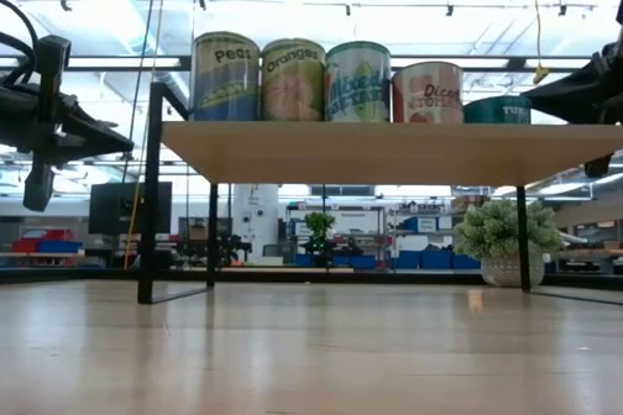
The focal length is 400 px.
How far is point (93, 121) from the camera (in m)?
0.448
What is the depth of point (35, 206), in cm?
43.5
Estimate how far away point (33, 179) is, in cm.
44.5
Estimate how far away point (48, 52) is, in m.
0.375
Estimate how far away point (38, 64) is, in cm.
37.8
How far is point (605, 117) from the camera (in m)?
0.420
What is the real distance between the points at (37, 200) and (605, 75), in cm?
58.1
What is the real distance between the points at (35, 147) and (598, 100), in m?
0.576
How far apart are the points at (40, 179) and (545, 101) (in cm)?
55.3
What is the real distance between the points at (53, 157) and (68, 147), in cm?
2.1
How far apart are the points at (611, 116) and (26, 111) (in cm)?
58.4
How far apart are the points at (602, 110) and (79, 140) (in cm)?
55.8
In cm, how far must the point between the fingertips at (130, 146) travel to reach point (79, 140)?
5.2
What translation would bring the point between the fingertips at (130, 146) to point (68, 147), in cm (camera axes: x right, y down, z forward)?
-4.5, 0.9, -4.5
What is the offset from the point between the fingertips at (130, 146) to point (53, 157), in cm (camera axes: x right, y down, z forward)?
-6.4, 1.9, -4.0
